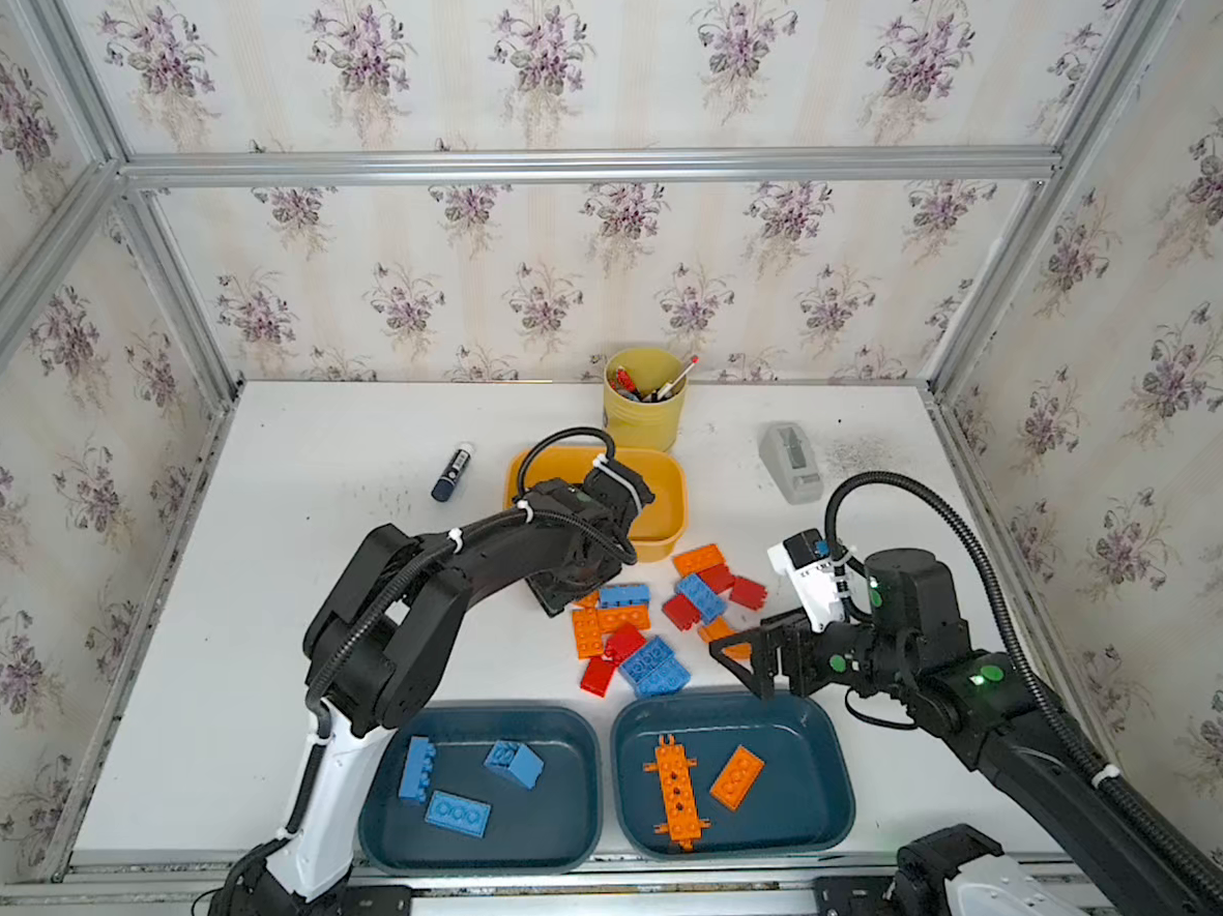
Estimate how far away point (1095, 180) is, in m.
0.966
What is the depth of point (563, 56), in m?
0.909
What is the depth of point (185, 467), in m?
1.160
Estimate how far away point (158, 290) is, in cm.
106.5
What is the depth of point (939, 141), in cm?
99.6
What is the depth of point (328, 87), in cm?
92.5
